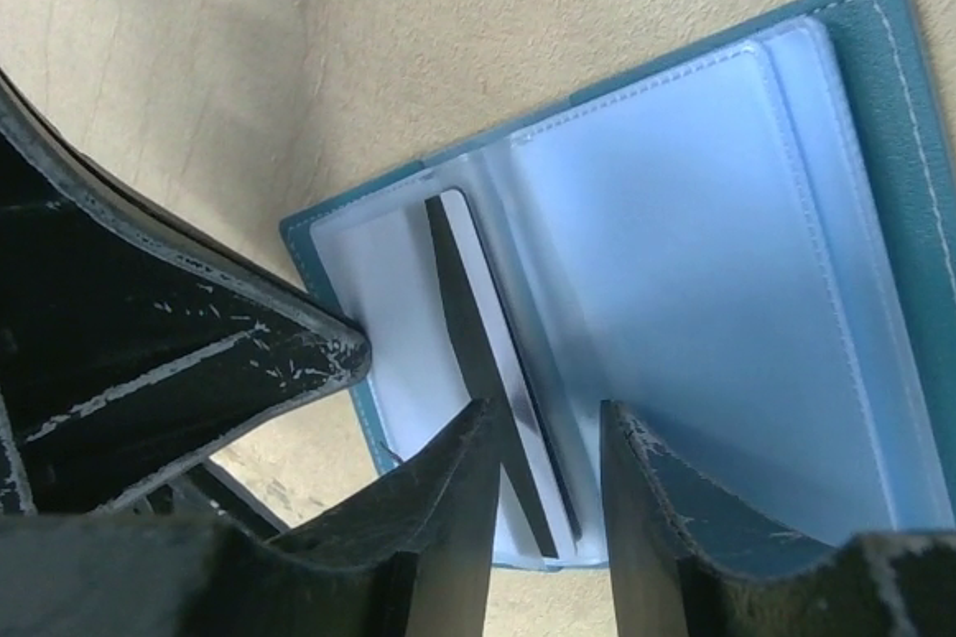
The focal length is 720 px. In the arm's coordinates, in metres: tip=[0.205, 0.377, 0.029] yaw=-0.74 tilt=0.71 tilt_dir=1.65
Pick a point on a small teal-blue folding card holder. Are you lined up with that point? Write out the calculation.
Small teal-blue folding card holder: pixel (899, 137)
Spot straight below the gripper: (571, 402)
Error right in the picture ≈ 0.057 m
Error up in the picture ≈ 0.061 m
Picture right, in the arm's axes = (cos(yaw), sin(yaw)) = (cos(-0.74), sin(-0.74)) = (0.738, -0.674)
Picture up, in the arm's axes = (-sin(yaw), cos(yaw)) = (0.674, 0.738)
Move = error right * picture right + error up * picture up = 0.057 * (0.738, -0.674) + 0.061 * (0.674, 0.738) = (0.083, 0.007) m
Target = tip + move = (0.205, 0.377) + (0.083, 0.007) = (0.288, 0.384) m
Length of the move = sqrt(0.083^2 + 0.007^2) = 0.083 m
Lined up (within 0.02 m)? 0.083 >= 0.02, so no
